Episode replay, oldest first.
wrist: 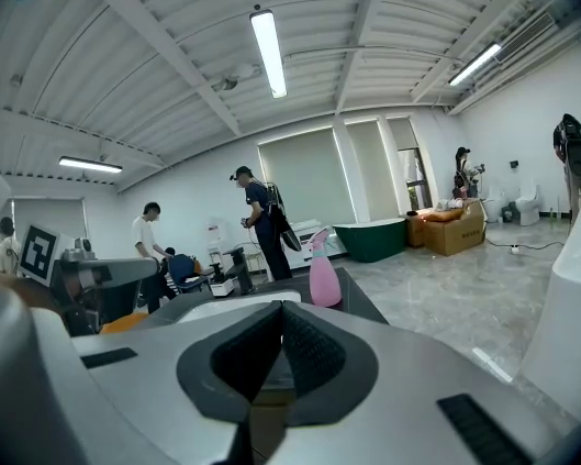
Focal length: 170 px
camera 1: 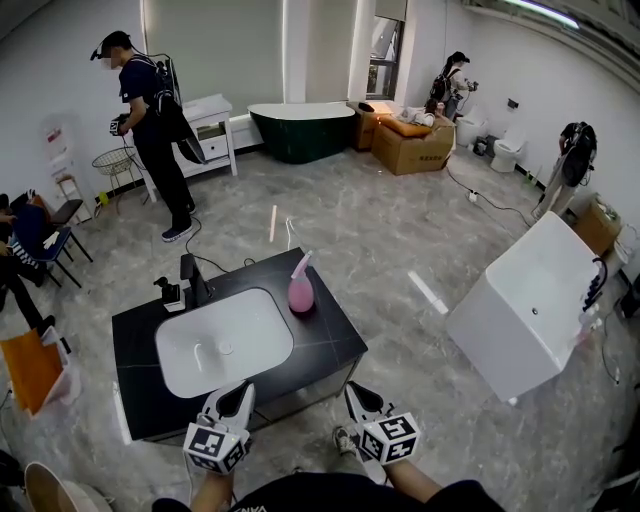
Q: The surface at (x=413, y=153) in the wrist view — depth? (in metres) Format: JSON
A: {"answer_m": 3.05}
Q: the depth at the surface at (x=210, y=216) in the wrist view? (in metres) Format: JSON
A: {"answer_m": 3.18}
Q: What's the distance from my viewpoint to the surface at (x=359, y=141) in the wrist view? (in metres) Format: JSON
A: {"answer_m": 3.01}
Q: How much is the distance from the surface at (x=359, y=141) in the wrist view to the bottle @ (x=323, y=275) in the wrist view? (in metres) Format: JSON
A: {"answer_m": 3.50}
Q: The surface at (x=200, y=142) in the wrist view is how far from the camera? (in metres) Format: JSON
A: {"answer_m": 2.85}
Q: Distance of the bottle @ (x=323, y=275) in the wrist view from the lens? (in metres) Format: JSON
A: {"answer_m": 0.45}
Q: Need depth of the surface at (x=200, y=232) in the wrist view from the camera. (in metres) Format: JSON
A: {"answer_m": 3.23}
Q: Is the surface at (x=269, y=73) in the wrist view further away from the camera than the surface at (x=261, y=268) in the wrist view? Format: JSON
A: {"answer": false}
